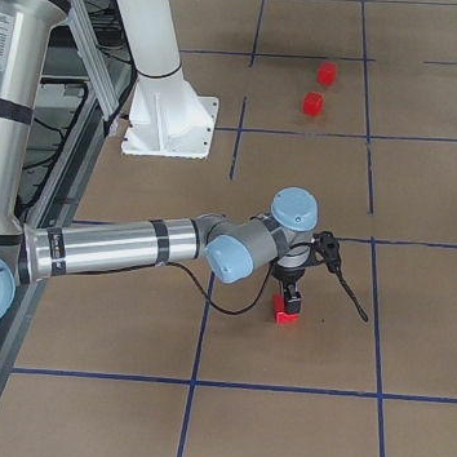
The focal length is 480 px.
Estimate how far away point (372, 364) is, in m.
1.05
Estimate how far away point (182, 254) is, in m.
0.85
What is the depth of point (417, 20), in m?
1.86
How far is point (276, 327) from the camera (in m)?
1.10
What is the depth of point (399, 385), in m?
1.02
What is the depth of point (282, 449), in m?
0.94
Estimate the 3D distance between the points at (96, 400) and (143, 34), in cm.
86.9
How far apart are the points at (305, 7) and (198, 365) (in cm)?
150.9
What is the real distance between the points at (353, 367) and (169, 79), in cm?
89.1
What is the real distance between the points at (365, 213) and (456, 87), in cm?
66.3
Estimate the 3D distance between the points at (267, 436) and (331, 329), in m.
0.27
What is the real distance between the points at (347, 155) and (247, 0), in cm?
96.1
